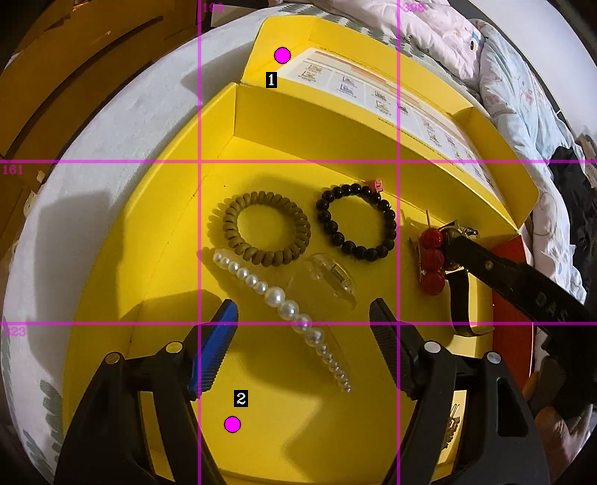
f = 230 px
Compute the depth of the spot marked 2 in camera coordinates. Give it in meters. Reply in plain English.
The spot marked 2 sits 0.100 m from the camera.
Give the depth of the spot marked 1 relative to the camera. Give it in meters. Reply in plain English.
The distance between the lens and the spot marked 1 is 0.182 m.
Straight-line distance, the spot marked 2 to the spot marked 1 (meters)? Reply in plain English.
As the crow flies, the spot marked 2 to the spot marked 1 is 0.313 m.
